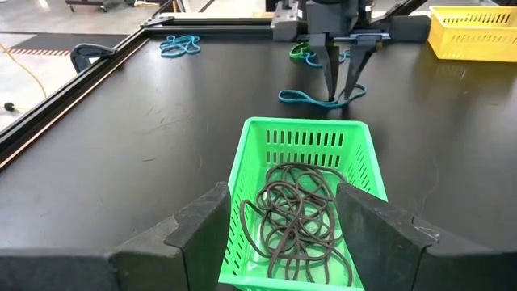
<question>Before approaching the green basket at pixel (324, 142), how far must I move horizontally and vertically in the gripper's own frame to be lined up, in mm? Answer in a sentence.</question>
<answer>Go 52 mm to the right and 27 mm down.</answer>
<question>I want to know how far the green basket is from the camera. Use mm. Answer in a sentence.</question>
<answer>It's about 258 mm away.</answer>
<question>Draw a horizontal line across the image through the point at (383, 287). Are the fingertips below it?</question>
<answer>No.</answer>
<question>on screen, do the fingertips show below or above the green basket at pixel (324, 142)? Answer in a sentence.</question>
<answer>The fingertips appear below the green basket at pixel (324, 142) in the picture.</answer>
